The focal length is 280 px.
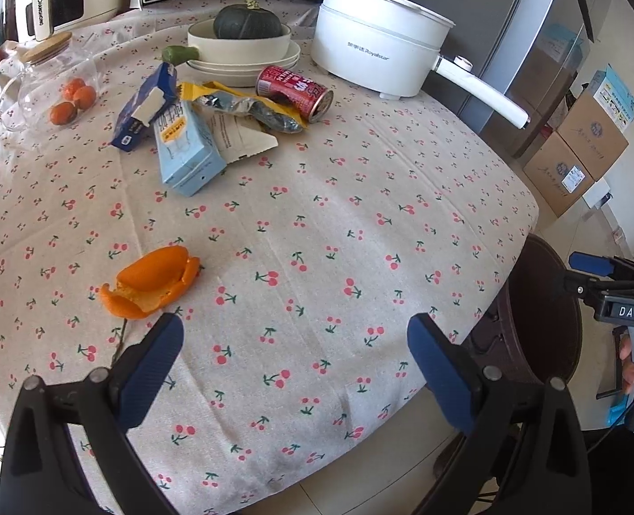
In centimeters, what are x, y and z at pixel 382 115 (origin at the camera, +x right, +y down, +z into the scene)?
(10.0, -20.6, 35.8)

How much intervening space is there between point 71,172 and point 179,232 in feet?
0.551

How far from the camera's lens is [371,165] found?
28.6 centimetres

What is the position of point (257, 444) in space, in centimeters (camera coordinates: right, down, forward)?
(-3.5, 12.2, 14.5)

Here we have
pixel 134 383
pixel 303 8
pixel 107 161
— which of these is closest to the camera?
pixel 134 383

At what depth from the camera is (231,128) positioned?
242mm

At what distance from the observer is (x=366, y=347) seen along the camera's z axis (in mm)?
196

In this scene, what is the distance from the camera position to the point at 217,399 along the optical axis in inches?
6.12

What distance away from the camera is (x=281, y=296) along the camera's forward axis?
0.660ft

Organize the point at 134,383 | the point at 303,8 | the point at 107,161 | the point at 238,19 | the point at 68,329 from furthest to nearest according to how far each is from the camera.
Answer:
the point at 303,8
the point at 238,19
the point at 107,161
the point at 68,329
the point at 134,383

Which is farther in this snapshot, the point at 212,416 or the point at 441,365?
the point at 212,416

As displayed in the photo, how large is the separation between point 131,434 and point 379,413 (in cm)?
18.0

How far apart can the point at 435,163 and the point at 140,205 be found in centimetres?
34.6

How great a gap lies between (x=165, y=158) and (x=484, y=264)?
0.323m

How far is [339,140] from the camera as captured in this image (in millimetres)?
297

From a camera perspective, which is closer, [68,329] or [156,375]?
[156,375]

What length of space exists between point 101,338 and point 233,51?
339 mm

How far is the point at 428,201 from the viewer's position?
27.8 centimetres

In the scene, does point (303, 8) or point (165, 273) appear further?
point (303, 8)

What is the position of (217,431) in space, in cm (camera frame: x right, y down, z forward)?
(-6.1, 11.5, 14.4)

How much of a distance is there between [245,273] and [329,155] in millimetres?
158

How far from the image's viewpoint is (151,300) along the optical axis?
162 millimetres

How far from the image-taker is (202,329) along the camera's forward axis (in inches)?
6.90
